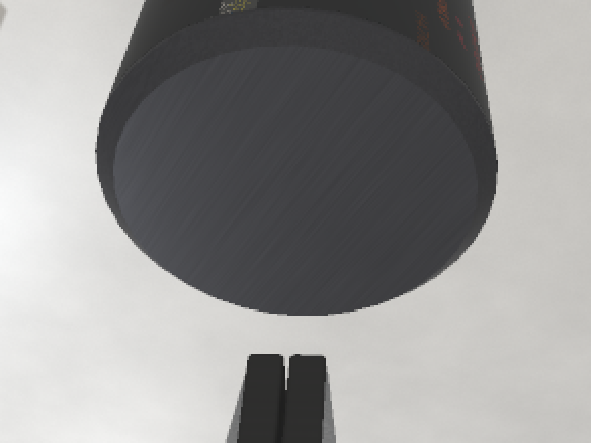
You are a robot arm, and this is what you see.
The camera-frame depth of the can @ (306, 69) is 14.2 centimeters.
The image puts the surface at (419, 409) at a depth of 39.6 centimeters.
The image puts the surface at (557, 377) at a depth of 37.4 centimeters.
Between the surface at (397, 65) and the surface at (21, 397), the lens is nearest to the surface at (397, 65).
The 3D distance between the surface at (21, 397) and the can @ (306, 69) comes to 30.9 centimeters.
